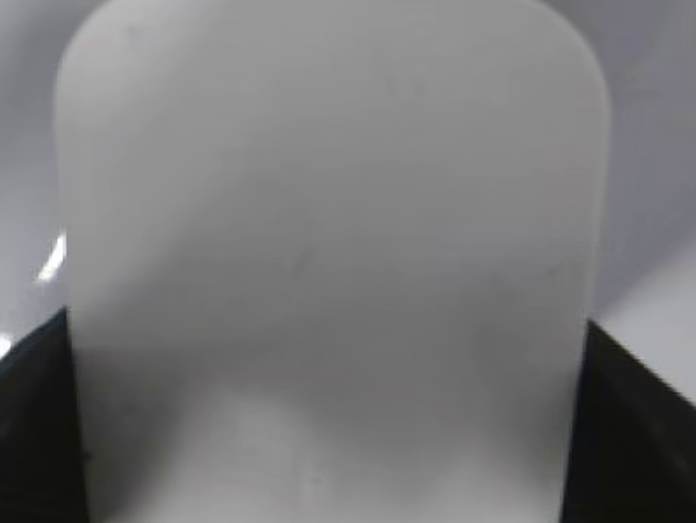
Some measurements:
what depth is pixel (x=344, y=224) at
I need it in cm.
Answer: ~9.5 cm
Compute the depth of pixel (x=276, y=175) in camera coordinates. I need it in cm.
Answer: ~9.3 cm
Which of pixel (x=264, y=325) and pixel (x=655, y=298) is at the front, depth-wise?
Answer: Pixel (x=264, y=325)
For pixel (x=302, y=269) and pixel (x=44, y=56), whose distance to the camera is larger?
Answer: Pixel (x=44, y=56)
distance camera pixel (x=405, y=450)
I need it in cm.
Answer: ~10.3 cm
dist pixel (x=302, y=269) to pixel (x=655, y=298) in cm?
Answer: ~7.5 cm
